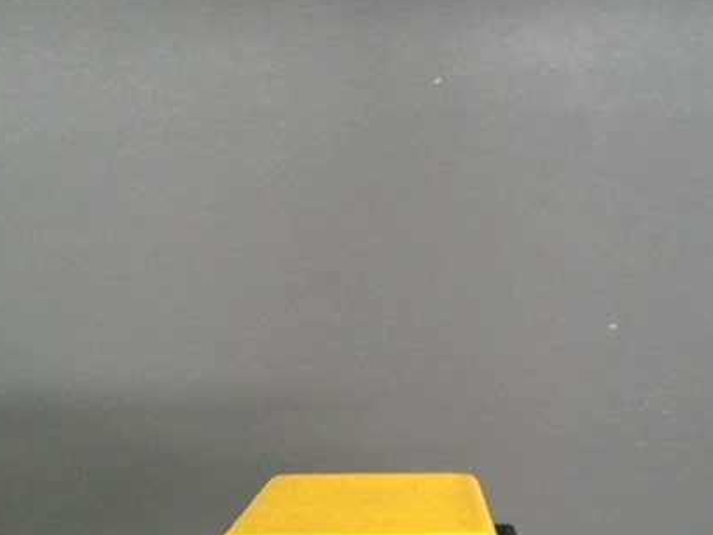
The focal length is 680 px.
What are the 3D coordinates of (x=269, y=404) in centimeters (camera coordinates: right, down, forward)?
(-7.2, 11.6, 56.7)

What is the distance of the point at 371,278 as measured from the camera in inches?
21.54

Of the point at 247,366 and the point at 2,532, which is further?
the point at 2,532

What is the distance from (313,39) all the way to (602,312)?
0.309 m

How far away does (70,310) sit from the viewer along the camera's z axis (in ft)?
1.885

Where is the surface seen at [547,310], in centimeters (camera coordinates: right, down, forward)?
(15.4, 3.5, 53.6)

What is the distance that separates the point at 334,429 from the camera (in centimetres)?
56.4

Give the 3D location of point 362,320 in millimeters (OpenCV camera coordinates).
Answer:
(5, 44, 551)

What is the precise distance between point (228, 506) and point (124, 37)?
0.390m

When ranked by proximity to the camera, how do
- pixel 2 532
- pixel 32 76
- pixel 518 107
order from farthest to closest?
pixel 2 532 > pixel 32 76 > pixel 518 107

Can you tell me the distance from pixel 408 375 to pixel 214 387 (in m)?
0.163

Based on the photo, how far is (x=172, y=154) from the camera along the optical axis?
551mm

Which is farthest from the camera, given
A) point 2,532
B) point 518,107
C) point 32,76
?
point 2,532

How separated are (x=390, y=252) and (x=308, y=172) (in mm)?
90

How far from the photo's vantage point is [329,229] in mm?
546

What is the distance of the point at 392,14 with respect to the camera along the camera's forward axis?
523 mm

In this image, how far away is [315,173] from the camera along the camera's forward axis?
1.778 feet

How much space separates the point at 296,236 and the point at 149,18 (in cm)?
19.7

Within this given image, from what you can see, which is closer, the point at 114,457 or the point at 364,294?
the point at 364,294

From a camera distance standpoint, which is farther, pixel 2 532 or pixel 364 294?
pixel 2 532

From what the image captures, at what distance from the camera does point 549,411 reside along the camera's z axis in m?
0.546

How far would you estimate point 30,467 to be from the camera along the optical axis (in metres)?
0.595

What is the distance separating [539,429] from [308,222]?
25.5 centimetres
